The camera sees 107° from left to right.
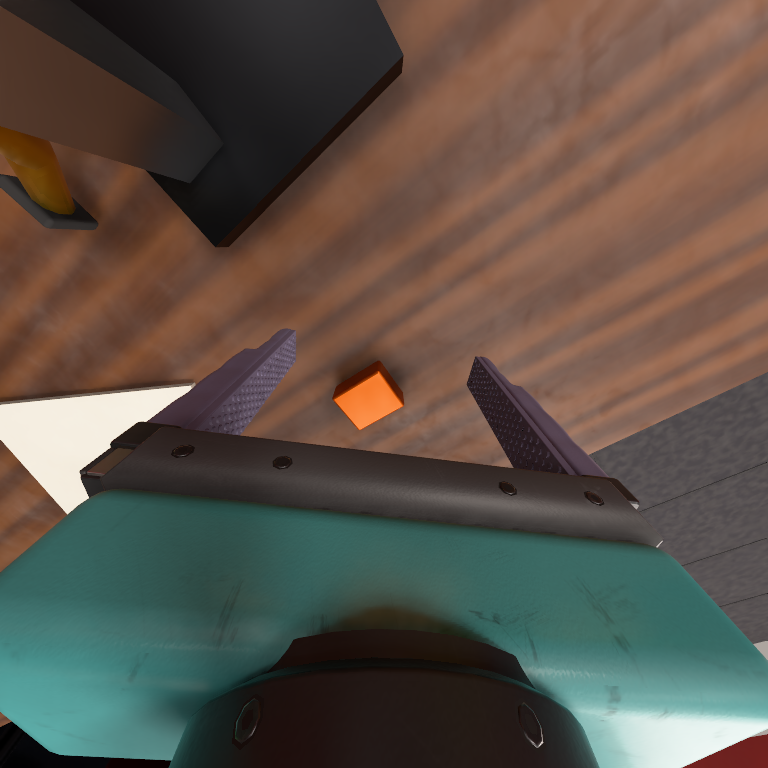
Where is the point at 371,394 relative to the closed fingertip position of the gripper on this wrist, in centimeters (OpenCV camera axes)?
(-1.3, 2.9, 8.1)

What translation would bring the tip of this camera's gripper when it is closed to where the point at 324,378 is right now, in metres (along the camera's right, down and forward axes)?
(-0.067, 0.013, 0.106)

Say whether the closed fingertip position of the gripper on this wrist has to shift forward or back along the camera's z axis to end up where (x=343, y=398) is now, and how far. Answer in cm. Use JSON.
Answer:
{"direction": "forward", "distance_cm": 8.3}

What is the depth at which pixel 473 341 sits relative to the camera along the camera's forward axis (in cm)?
29.4

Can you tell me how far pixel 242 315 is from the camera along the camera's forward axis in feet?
0.926

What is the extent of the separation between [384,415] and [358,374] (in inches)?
2.03

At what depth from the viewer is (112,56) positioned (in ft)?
0.427

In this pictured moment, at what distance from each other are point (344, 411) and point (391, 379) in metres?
0.060

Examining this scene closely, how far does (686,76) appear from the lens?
20.4 centimetres

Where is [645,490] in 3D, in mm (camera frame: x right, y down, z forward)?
(1440, 587, 1557)

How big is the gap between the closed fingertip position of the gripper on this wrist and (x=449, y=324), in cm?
11.0

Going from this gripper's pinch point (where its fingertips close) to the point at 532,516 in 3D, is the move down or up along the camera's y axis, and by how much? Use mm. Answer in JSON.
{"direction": "down", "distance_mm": 50}

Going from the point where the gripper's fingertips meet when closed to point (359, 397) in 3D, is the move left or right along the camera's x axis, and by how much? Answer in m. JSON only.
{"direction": "left", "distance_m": 0.026}

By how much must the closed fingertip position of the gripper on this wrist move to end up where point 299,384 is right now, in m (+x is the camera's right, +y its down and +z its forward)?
(-0.095, 0.019, 0.109)

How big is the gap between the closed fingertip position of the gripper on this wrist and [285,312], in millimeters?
134

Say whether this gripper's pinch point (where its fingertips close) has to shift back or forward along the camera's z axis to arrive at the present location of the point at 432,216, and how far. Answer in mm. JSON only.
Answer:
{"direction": "forward", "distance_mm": 36}

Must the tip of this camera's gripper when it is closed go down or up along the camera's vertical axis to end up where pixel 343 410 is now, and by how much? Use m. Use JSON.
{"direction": "down", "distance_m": 0.047}

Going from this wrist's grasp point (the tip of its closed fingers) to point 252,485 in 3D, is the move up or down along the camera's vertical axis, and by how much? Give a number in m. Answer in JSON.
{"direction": "down", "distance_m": 0.041}

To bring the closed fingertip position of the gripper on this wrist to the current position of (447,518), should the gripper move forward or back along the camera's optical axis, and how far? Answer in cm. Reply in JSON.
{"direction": "back", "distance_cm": 14.3}

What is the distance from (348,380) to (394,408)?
5.8 cm
